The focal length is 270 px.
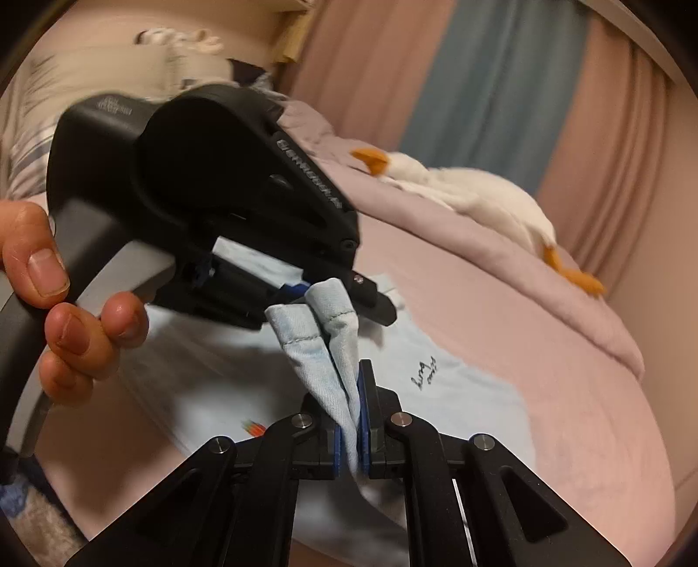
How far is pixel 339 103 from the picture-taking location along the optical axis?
3.712 ft

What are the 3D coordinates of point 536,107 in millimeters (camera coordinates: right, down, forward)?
(894, -921, 800)

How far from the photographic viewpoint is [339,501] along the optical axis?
12.8 centimetres

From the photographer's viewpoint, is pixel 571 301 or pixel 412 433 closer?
pixel 412 433

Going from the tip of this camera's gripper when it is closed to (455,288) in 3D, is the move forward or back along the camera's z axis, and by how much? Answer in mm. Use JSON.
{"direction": "forward", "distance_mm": 298}

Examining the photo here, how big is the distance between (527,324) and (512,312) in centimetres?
3.8

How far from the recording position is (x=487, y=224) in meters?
0.63

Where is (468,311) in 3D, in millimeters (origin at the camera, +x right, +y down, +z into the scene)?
(178, 19, 379)

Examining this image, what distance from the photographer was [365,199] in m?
0.55

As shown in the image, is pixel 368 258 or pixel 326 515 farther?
pixel 368 258

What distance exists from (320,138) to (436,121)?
1.849 ft

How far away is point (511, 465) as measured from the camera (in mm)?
63

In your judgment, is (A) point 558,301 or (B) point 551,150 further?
(B) point 551,150

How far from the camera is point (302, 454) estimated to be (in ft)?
0.26

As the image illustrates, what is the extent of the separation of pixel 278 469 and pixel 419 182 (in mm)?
804

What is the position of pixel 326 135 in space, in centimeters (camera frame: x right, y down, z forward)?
(-10.7, -72.2, 102.7)

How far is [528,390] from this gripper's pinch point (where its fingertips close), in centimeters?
27.5

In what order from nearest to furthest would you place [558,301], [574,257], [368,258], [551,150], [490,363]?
1. [490,363]
2. [368,258]
3. [558,301]
4. [551,150]
5. [574,257]

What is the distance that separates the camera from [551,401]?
0.26 m

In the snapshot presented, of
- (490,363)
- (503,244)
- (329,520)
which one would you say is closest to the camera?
(329,520)

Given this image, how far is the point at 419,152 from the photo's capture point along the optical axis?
1.14m

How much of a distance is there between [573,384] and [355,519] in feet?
1.33

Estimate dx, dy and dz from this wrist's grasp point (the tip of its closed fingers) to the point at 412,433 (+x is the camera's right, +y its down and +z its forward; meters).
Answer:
(0.020, 0.009, -0.047)

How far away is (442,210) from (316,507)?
618 millimetres

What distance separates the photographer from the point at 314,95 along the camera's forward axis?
1.14 m

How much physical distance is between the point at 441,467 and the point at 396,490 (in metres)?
0.05

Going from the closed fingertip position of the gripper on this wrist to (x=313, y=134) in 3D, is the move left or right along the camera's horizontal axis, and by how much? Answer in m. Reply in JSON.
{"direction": "left", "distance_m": 0.150}
